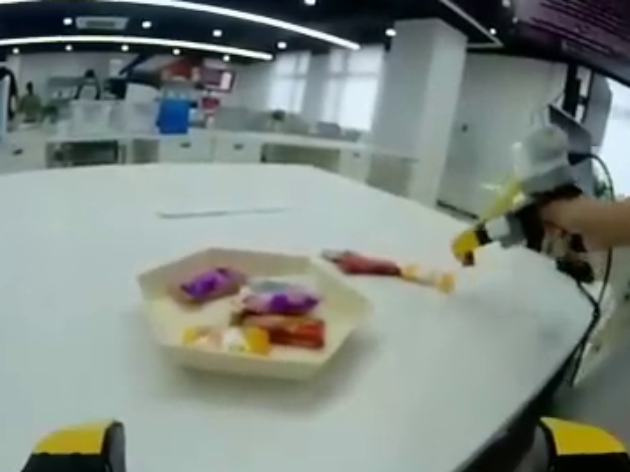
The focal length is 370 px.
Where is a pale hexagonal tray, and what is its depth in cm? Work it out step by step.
Pixel: (344, 307)
Endpoints: (144, 302), (358, 324)
Size in the image = √((358 - 144)² + (324 - 302)²) = 215 px
True size ≈ 20.2 cm
Depth = focal length × true size / size in the image = 370 × 20.2 / 215 = 34.8 cm
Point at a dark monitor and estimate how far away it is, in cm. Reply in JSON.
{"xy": [564, 11], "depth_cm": 64.3}
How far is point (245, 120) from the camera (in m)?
4.193
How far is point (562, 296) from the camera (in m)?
0.541
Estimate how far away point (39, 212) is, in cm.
52.8
